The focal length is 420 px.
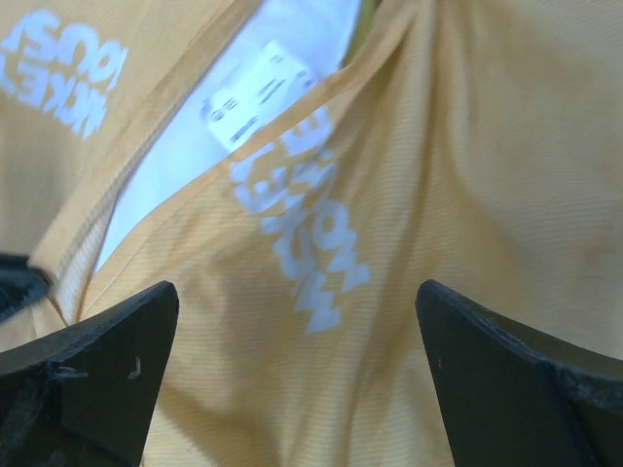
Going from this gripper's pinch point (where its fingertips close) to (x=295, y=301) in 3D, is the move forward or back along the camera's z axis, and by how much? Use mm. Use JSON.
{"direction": "forward", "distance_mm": 50}

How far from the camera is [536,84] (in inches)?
8.19

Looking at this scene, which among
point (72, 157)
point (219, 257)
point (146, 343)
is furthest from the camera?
point (72, 157)

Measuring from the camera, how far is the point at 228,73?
18.8 centimetres

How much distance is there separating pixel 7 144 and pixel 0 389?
25.1 centimetres

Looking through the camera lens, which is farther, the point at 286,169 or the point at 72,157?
the point at 72,157

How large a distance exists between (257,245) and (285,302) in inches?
1.25

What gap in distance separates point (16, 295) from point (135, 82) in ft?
0.386

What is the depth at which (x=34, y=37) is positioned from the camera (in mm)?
240

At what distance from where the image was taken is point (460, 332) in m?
0.109

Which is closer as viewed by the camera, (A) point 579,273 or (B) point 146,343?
(B) point 146,343

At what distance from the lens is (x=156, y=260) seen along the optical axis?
18.4 centimetres

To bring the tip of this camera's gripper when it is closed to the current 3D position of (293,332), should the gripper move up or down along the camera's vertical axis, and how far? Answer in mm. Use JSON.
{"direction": "down", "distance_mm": 27}

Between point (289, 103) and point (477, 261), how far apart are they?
11.1 centimetres

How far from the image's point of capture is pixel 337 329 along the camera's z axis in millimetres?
199

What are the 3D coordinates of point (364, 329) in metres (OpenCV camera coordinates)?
(0.025, 0.045, 0.197)

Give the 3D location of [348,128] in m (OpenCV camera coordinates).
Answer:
(0.017, -0.048, 0.196)

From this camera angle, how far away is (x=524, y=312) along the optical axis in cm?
19.1

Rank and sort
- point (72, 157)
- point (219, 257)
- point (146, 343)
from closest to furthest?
point (146, 343) → point (219, 257) → point (72, 157)

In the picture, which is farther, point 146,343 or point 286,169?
point 286,169

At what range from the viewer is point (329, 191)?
0.198 m

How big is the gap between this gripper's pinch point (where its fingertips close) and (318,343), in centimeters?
6.1

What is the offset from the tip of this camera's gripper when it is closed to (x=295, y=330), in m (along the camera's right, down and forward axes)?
(-0.002, 0.026, 0.051)

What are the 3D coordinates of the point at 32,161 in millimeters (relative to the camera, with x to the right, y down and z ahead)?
(-166, -43, 243)

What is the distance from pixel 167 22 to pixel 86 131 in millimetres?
74

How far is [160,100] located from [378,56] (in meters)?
0.106

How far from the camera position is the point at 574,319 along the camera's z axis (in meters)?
0.184
